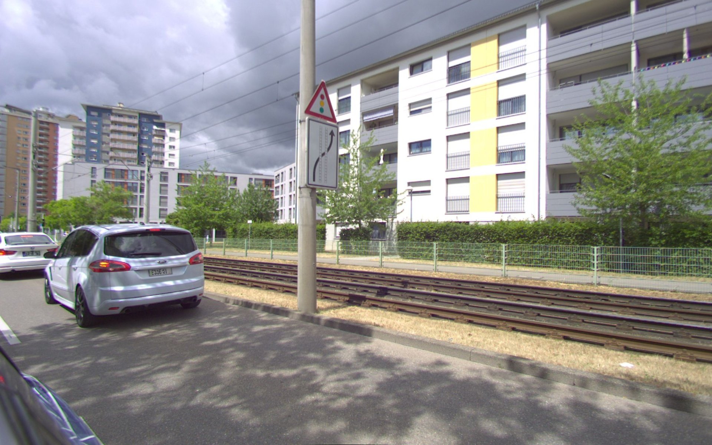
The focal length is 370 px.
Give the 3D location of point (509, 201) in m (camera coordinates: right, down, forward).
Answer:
(9.21, -1.10, 21.44)

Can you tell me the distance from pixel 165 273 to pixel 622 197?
1454cm

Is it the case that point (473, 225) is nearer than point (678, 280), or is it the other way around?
point (678, 280)

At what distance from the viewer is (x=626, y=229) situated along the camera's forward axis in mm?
14290

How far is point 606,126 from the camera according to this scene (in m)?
15.8

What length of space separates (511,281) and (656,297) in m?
3.54

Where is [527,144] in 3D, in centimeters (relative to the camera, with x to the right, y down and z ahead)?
(989, -414, 2065)

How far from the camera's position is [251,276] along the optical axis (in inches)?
539

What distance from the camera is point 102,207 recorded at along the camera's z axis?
53.8 m

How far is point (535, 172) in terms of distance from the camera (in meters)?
20.4

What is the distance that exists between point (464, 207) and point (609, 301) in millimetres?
14673

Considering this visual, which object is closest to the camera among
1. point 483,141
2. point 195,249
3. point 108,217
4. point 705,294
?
point 195,249

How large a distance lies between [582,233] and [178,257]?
49.7 ft

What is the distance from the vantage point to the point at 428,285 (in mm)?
10492

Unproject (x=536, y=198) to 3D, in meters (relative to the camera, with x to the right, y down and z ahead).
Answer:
(10.18, -1.23, 20.31)

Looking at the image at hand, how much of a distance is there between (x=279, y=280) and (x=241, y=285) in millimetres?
1466

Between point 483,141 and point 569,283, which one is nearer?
point 569,283

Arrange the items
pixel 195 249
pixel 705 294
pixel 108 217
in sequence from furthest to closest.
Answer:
pixel 108 217
pixel 705 294
pixel 195 249

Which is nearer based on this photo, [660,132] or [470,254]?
[660,132]

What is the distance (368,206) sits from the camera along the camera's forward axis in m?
21.7

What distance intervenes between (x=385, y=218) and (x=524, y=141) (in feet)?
29.3

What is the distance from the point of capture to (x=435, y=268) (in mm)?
15533

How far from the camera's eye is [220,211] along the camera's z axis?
32.7m
